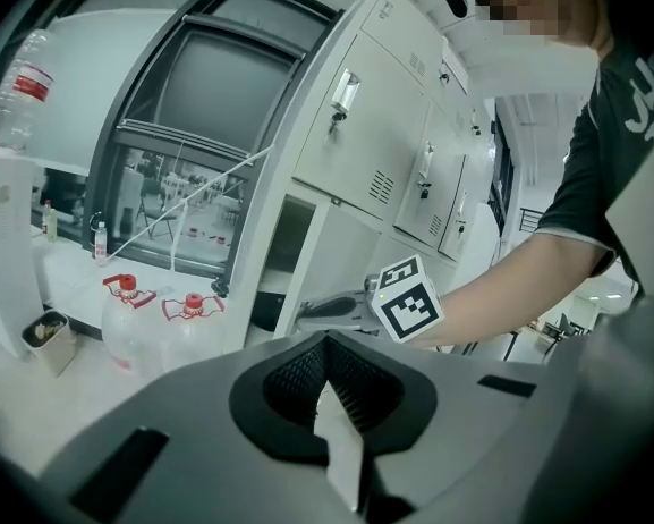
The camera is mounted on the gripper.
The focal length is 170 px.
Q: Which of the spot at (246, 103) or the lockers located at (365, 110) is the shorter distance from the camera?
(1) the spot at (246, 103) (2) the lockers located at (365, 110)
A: 2
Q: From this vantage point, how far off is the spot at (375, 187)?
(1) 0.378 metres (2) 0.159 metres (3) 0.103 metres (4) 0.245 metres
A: 1
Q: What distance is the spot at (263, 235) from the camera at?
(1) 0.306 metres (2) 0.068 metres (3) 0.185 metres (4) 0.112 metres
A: 1
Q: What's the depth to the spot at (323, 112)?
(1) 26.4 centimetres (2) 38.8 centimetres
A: 1
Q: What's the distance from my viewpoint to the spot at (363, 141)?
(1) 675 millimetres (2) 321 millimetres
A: 2
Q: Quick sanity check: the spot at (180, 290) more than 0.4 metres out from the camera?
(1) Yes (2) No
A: 1
